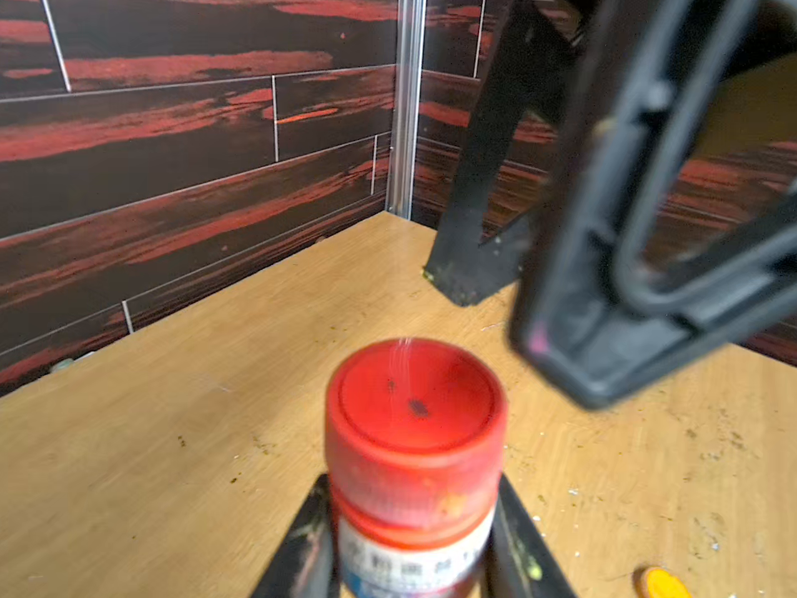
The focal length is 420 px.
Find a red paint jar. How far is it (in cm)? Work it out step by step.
Location: (415, 399)
Edges: (330, 476), (498, 482)
Size in pixels = √((498 − 330)² + (482 − 476)²) = 168 px
Actual size ≈ 2.8 cm
Distance = focal length × actual size ÷ size in pixels = 420 × 2.8 ÷ 168 = 7.0 cm
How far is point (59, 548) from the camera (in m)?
0.304
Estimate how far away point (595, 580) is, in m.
0.314
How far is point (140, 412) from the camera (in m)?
0.406
